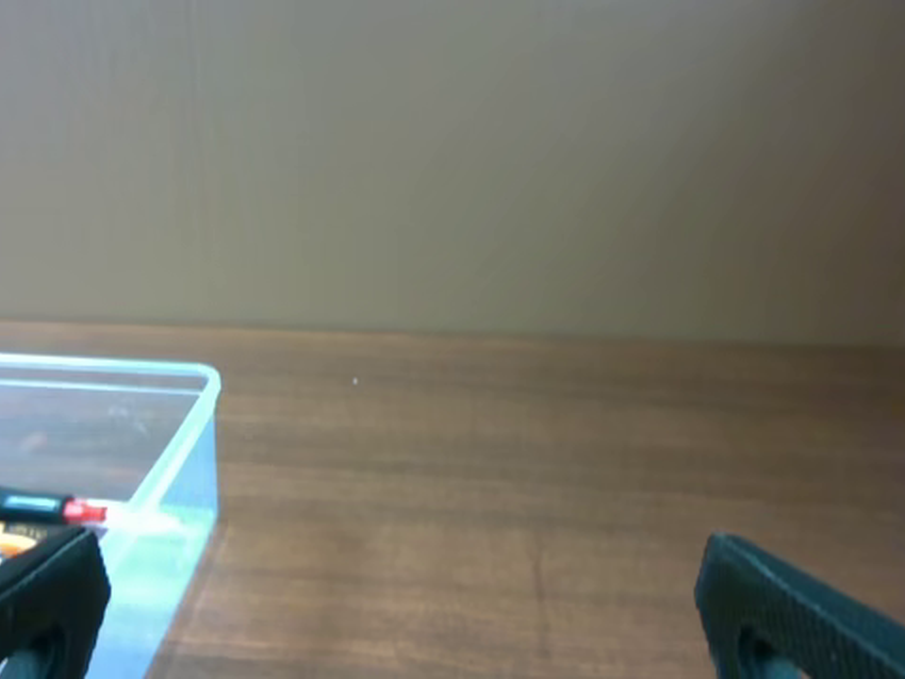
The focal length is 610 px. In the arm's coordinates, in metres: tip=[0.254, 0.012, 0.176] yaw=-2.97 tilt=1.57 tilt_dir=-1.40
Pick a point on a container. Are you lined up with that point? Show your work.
Container: at (89, 427)
Where the gripper would land if it went straight down: below the image
Gap right in the image ≈ -0.184 m
Gap up in the image ≈ 0.231 m
Image right, in the arm's axes = (cos(yaw), sin(yaw)) = (cos(-2.97), sin(-2.97)) = (-0.985, -0.171)
Image up, in the arm's axes = (-sin(yaw), cos(yaw)) = (0.171, -0.985)
Move = gap right × image right + gap up × image up = -0.184 × (-0.985, -0.171) + 0.231 × (0.171, -0.985) = (0.221, -0.196) m
New position = tip + move = (0.254, 0.012) + (0.221, -0.196) = (0.475, -0.184) m
Distance to move = √(0.221² + (-0.196)²) = 0.295 m
Lined up (within 0.02 m)? 0.295 ≥ 0.02, so no
